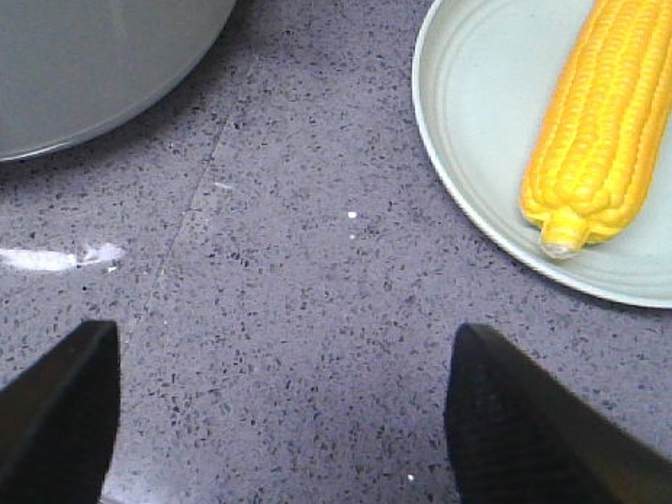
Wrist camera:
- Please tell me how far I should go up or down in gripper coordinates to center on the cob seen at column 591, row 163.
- Down by 2.2 centimeters.
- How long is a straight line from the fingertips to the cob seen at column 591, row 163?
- Approximately 21.6 centimeters.
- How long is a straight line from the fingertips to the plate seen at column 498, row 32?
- Approximately 29.0 centimeters.
